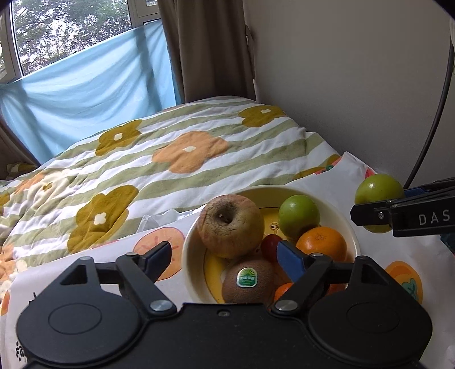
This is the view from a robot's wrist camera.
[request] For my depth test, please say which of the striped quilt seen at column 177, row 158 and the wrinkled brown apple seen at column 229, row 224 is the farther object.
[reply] Farther: the striped quilt
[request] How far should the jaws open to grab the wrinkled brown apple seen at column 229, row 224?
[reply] Maybe 2.7 inches.
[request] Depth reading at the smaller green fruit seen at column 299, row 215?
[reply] Approximately 9.1 inches.
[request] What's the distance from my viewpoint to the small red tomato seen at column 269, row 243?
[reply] About 8.6 inches from the camera.
